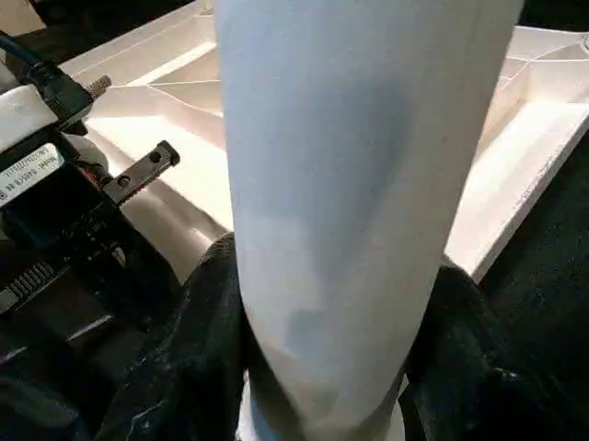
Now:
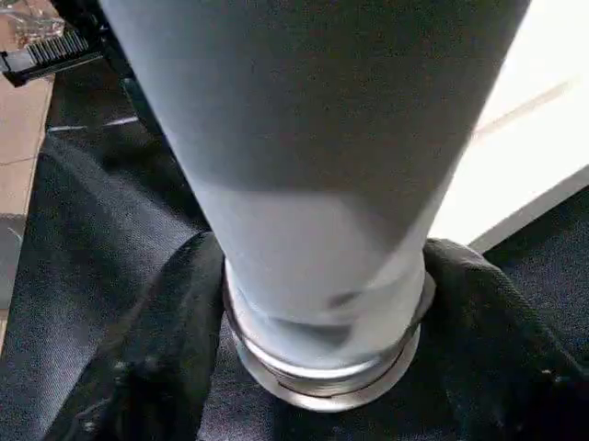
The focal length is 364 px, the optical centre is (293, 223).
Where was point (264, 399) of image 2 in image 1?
out of view
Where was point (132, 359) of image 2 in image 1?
on the gripper
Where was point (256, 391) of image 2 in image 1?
out of view
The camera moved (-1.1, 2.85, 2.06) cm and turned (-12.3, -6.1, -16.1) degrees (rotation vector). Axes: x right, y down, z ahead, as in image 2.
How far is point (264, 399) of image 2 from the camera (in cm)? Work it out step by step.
Match in image 1: out of view, so can't triangulate
Depth by eye ≈ 12.8 cm
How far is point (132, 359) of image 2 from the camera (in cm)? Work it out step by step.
Match in image 1: it moves with the camera, so can't triangulate
Depth by eye ≈ 5.7 cm
